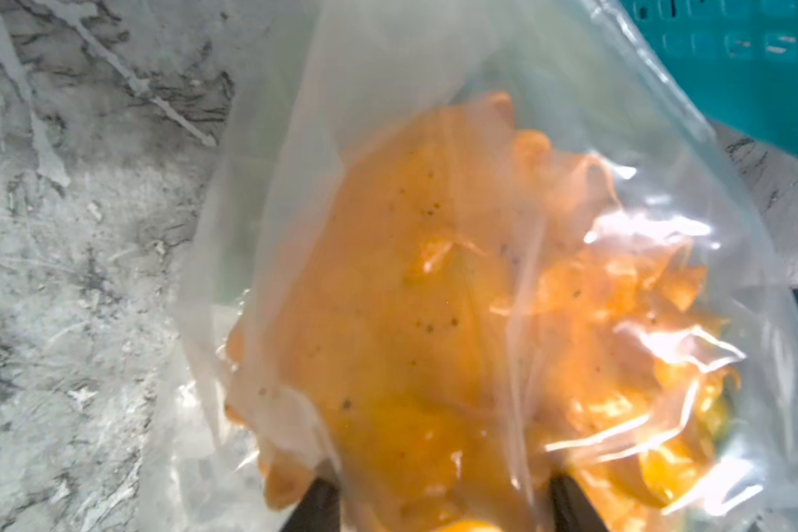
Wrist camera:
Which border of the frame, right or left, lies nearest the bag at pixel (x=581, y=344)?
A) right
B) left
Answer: A
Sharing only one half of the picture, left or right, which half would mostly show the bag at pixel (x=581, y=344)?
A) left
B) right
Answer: B
